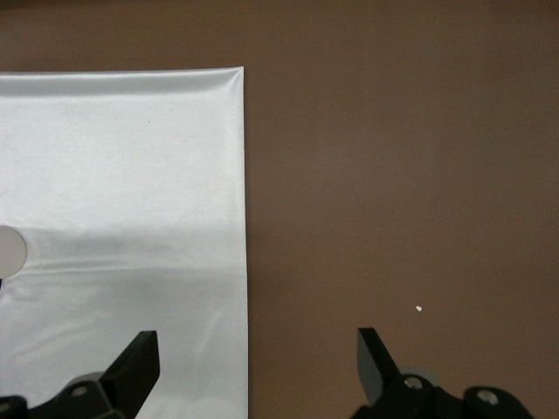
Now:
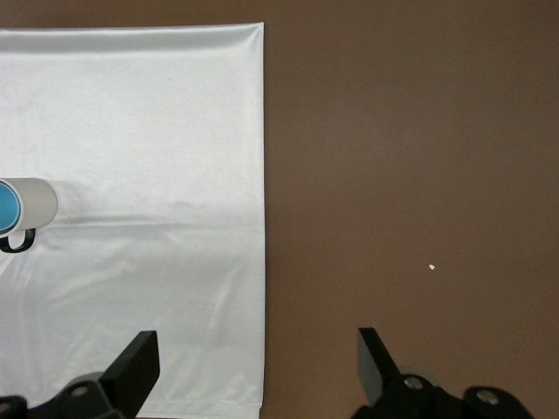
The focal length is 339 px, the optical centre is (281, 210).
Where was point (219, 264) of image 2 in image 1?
[200, 310]
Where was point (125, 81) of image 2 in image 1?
[103, 124]
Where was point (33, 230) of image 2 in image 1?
[1, 279]
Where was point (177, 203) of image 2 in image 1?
[156, 247]
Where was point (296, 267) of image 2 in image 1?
[280, 311]
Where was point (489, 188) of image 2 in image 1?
[471, 227]
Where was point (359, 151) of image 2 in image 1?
[341, 192]
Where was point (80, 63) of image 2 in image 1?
[57, 106]
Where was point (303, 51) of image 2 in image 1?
[283, 94]
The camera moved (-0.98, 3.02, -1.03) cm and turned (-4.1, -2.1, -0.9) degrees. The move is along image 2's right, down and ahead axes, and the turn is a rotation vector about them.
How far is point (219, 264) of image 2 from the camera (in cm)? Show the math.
In image 1: (200, 310)
Lens distortion: small
Without the rotation = (200, 310) rotated by (4.1, 2.1, 0.9) degrees = (213, 282)
Parallax in y = 282 - 264 = 18 px
Pixels from centre = 282 - 210 = 72 px
Depth = (focal length · move down - pixels from centre · move ahead) / parallax = (339 · 3.02 - 72 · (-1.03)) / 18 = (1023.78 - (-74.16)) / 18 = 1097.94 / 18 = 61.0 cm
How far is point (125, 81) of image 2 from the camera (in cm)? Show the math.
In image 1: (103, 124)
Lens distortion: small
Without the rotation = (103, 124) rotated by (4.1, 2.1, 0.9) degrees = (117, 97)
Parallax in y = 97 - 81 = 16 px
Pixels from centre = 97 - 210 = -113 px
Depth = (focal length · move down - pixels from centre · move ahead) / parallax = (339 · 3.02 - (-113) · (-1.03)) / 16 = (1023.78 - 116.39) / 16 = 907.39 / 16 = 56.7 cm
